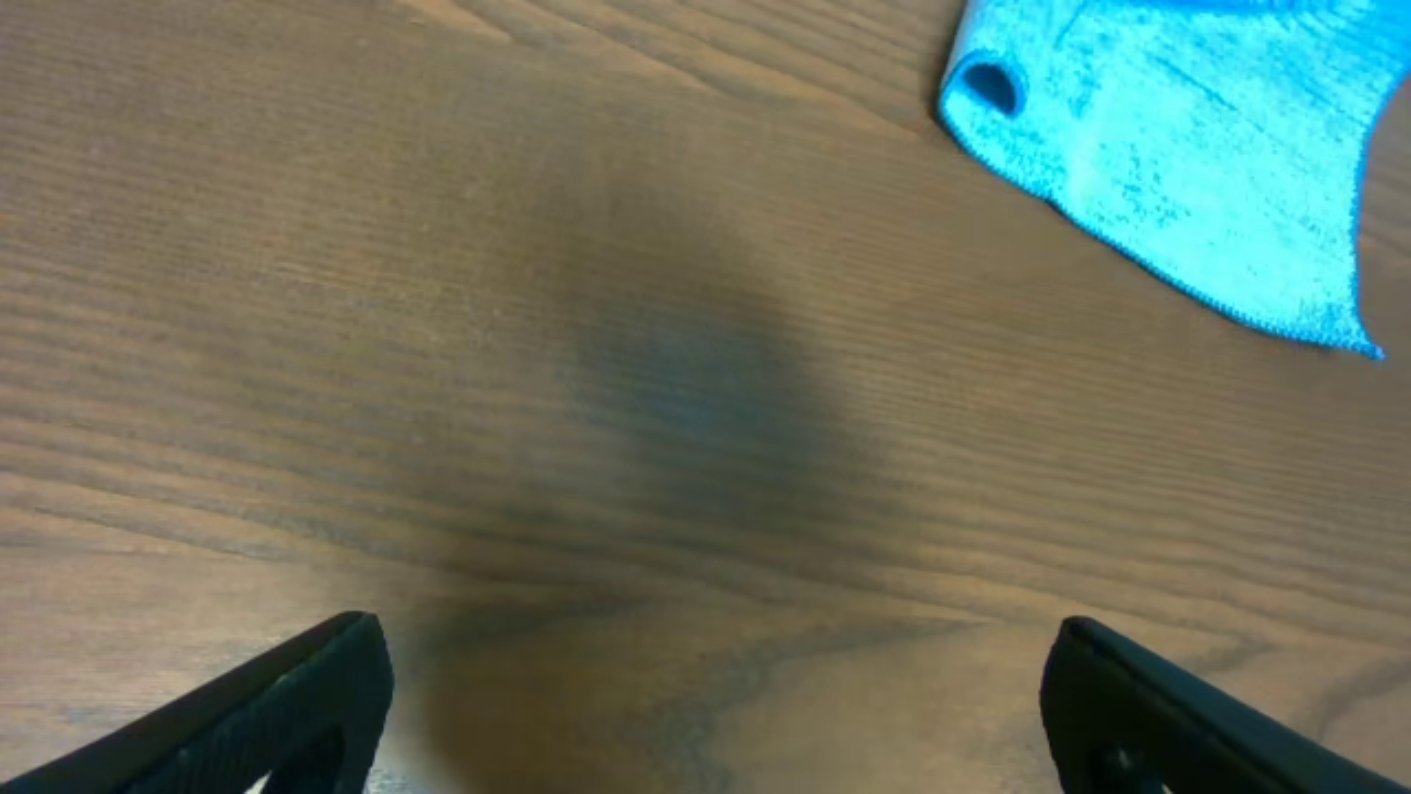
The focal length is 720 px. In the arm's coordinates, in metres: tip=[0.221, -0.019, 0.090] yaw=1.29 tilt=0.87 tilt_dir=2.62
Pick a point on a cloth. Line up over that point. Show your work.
Cloth: at (1173, 113)
Spot straight below the gripper: (598, 664)
Offset right in the picture ≈ 0.246 m
Offset up in the picture ≈ 0.241 m
Picture right, in the arm's axes = (cos(yaw), sin(yaw)) = (cos(1.29), sin(1.29)) = (0.277, 0.961)
Picture up, in the arm's axes = (-sin(yaw), cos(yaw)) = (-0.961, 0.277)
Move = offset right × picture right + offset up × picture up = 0.246 × (0.277, 0.961) + 0.241 × (-0.961, 0.277) = (-0.163, 0.303) m
New position = tip + move = (0.221, -0.019) + (-0.163, 0.303) = (0.058, 0.284) m
Distance to move = √((-0.163)² + 0.303²) = 0.344 m
Lined up before the move (within 0.02 m)? 0.344 ≥ 0.02, so no
